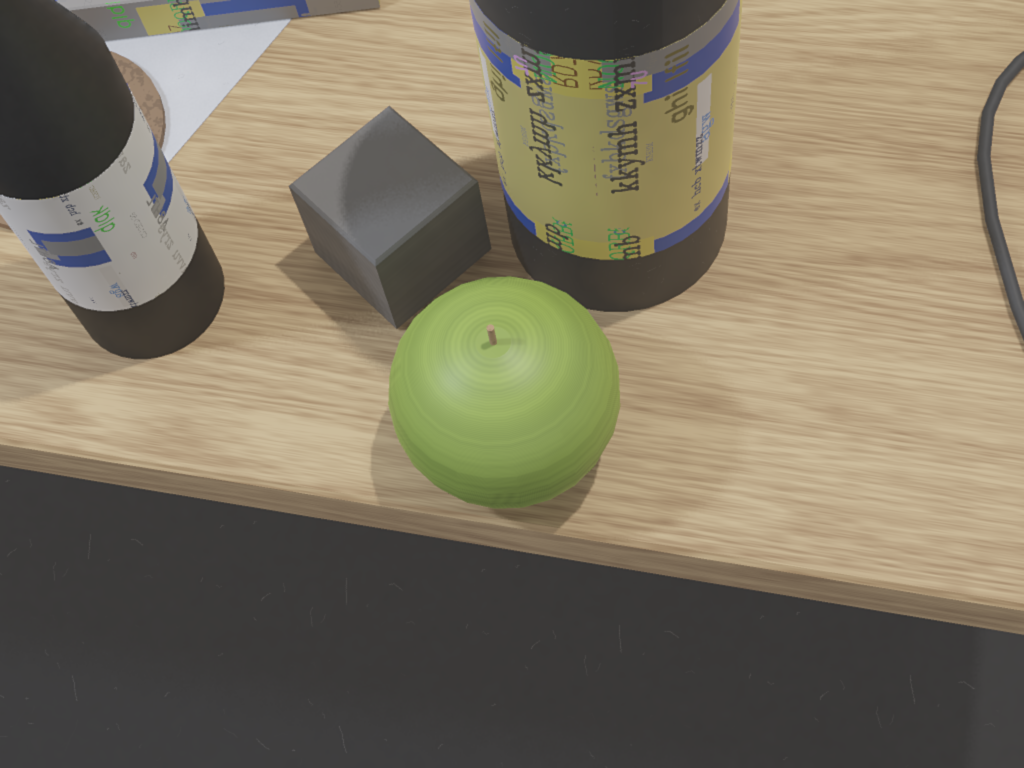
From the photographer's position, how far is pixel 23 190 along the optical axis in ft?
1.59

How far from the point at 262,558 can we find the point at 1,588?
0.779 feet

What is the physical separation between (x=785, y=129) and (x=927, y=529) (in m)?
0.18

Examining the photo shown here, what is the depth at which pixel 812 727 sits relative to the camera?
121.3 centimetres

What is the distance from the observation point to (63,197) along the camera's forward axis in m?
0.49

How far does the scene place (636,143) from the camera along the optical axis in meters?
0.48

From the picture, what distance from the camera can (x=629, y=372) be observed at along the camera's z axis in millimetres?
571

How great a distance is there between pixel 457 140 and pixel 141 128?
0.16 m

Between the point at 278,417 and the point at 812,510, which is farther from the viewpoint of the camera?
the point at 278,417

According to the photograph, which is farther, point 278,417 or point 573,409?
point 278,417

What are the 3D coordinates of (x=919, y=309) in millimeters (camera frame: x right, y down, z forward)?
(156, -29, 572)

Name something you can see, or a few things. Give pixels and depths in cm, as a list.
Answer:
- cube (393, 215): 55.2 cm

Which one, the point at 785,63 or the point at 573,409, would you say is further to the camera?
the point at 785,63

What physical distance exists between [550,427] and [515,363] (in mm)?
24

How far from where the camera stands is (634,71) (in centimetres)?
45.1

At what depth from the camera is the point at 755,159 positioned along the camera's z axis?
609mm

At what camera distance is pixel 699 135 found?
497mm

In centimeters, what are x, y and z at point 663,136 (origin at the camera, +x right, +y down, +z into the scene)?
(4.9, -8.1, 48.5)
